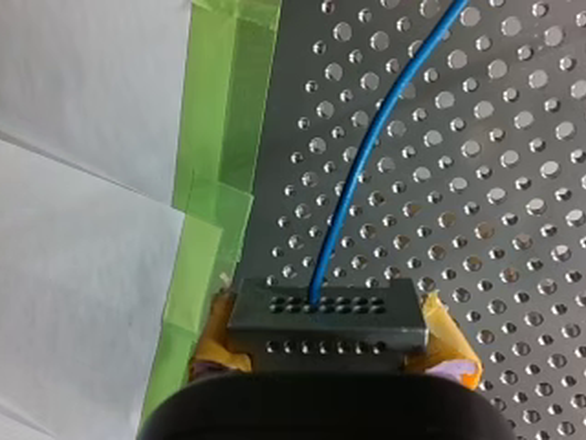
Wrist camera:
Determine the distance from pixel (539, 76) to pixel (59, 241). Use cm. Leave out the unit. 32.1
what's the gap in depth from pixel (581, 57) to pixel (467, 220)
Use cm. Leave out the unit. 3.8
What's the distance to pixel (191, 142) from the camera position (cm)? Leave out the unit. 33.2
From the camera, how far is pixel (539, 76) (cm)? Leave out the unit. 26.3
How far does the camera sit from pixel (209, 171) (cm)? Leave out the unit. 33.3
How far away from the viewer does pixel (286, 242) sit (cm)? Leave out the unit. 33.1
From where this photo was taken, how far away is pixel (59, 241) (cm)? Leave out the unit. 39.3
